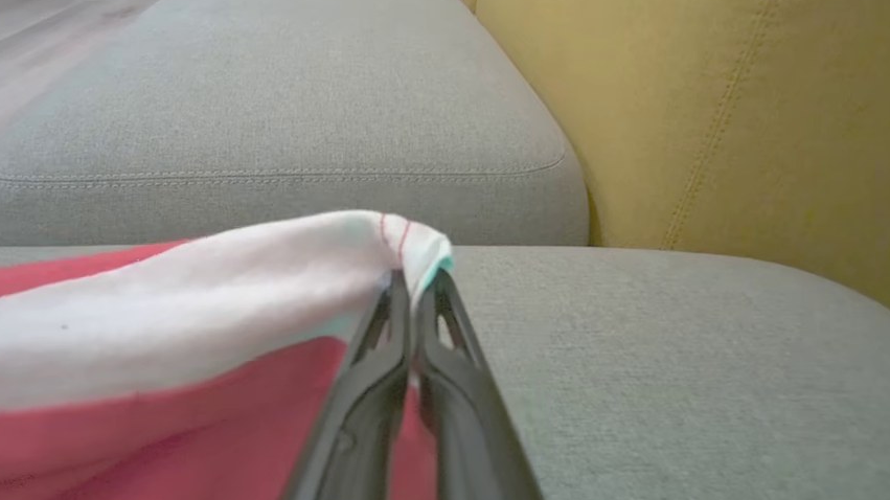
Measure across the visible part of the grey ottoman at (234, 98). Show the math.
Physical span ≈ 49.3 cm
Opposite edges: (39, 99), (536, 98)
Span in the image = √((536 - 39)² + (99 - 98)²) = 497 px
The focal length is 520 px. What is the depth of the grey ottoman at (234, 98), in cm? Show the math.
Depth = focal length · physical span / span in the image = 520 · 49.3 / 497 = 51.6 cm
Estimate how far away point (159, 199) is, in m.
0.41
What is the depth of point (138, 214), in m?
0.41
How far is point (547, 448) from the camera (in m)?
0.18
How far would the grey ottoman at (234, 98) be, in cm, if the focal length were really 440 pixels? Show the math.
Depth = focal length · physical span / span in the image = 440 · 49.3 / 497 = 43.6 cm
